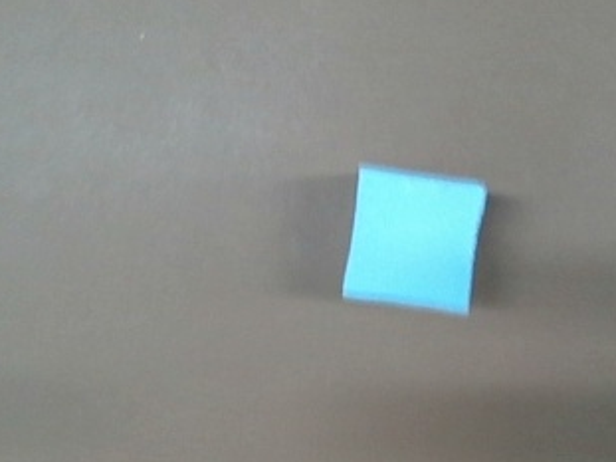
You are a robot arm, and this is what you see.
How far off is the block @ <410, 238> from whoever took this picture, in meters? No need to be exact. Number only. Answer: 0.35
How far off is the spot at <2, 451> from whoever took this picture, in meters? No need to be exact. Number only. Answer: 0.44
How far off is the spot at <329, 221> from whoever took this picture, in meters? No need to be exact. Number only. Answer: 0.41
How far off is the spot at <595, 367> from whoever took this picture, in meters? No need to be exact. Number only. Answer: 0.40
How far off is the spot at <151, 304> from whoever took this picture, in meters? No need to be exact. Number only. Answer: 0.42
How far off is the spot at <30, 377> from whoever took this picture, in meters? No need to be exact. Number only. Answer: 0.43
